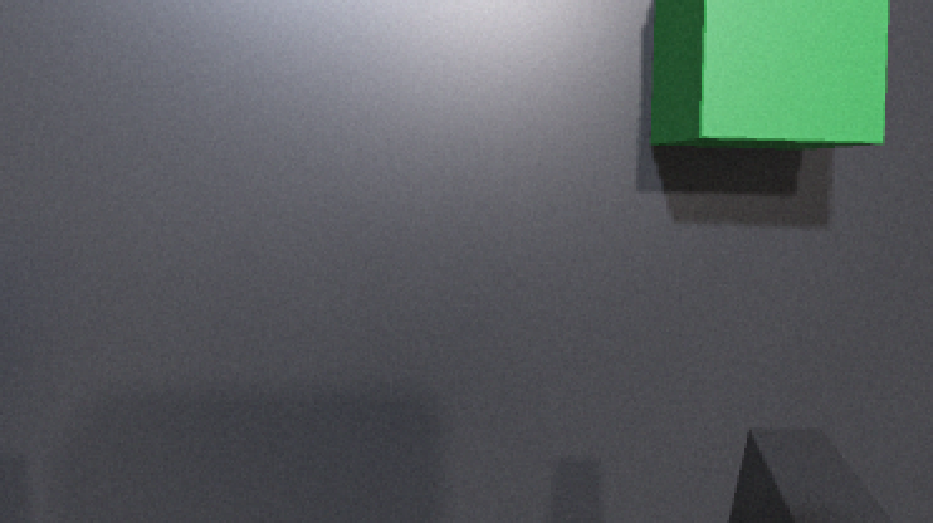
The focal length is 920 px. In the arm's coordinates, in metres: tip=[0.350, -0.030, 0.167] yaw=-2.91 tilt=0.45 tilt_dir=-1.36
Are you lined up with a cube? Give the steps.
Cube: at (770, 51)
Going straight down, the gripper lands at: (351, 364)
Error right in the picture ≈ 0.068 m
Error up in the picture ≈ 0.056 m
Picture right, in the arm's axes = (cos(yaw), sin(yaw)) = (cos(-2.91), sin(-2.91)) = (-0.973, -0.230)
Picture up, in the arm's axes = (-sin(yaw), cos(yaw)) = (0.230, -0.973)
Move = error right × picture right + error up × picture up = 0.068 × (-0.973, -0.230) + 0.056 × (0.230, -0.973) = (-0.053, -0.070) m
Goal = tip + move = (0.350, -0.030) + (-0.053, -0.070) = (0.297, -0.100) m
Distance to move = √((-0.053)² + (-0.070)²) = 0.088 m
Lined up (within 0.02 m)? 0.088 ≥ 0.02, so no
